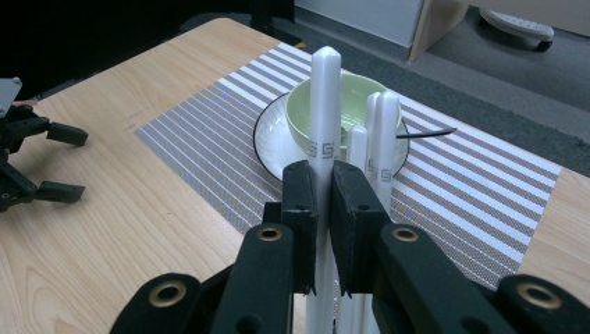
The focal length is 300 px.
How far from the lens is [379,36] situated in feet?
5.082

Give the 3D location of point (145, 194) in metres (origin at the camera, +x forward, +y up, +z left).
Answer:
(0.350, -0.031, 0.173)

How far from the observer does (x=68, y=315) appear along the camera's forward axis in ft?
0.880

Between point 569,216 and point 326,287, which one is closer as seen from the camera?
point 326,287

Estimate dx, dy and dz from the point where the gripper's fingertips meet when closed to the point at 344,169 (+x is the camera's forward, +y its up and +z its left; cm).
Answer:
(-1.6, 0.8, -0.7)

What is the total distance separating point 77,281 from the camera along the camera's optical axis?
28.7cm

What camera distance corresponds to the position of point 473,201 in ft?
1.069

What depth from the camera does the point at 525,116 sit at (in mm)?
1233

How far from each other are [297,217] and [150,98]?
1.508 feet

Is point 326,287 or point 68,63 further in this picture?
point 68,63

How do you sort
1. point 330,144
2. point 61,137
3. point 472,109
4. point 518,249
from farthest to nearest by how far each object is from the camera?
1. point 472,109
2. point 61,137
3. point 518,249
4. point 330,144

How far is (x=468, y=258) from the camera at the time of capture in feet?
0.941

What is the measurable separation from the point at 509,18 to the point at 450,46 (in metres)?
0.305

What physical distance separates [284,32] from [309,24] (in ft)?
0.576

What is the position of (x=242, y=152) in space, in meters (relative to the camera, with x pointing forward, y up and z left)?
(0.383, 0.019, 0.064)

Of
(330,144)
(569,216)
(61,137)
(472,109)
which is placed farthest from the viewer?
(472,109)

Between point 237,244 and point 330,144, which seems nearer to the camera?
point 330,144

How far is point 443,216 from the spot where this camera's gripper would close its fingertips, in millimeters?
255

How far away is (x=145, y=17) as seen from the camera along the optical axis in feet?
4.728

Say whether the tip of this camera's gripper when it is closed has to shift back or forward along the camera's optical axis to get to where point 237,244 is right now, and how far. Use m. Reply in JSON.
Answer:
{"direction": "forward", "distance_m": 0.192}

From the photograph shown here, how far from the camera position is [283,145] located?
0.378 m

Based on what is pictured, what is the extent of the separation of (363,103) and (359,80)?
0.028m

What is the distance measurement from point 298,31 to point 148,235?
1699 millimetres

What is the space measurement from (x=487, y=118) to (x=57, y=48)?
180.4 cm

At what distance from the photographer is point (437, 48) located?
5.188 ft

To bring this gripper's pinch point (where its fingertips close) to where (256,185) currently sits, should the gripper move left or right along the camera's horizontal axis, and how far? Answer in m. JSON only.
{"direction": "left", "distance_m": 0.052}

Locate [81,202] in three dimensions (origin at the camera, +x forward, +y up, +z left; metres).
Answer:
(0.345, -0.040, 0.245)
